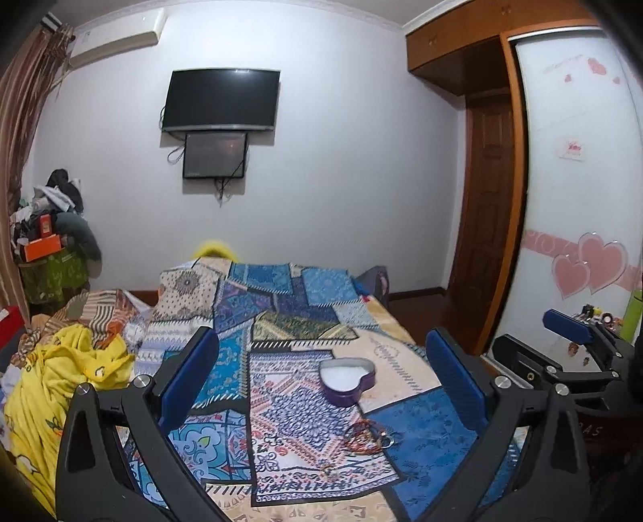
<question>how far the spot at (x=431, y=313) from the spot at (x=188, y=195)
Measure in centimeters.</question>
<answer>206.5 cm</answer>
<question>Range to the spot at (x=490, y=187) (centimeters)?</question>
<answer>164.1 cm</answer>
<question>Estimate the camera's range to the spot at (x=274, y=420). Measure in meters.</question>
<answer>0.294 m</answer>
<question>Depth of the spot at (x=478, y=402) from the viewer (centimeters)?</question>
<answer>6.4 cm</answer>
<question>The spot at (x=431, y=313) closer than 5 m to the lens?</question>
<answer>yes</answer>
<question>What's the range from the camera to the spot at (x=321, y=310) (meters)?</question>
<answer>0.850 m</answer>
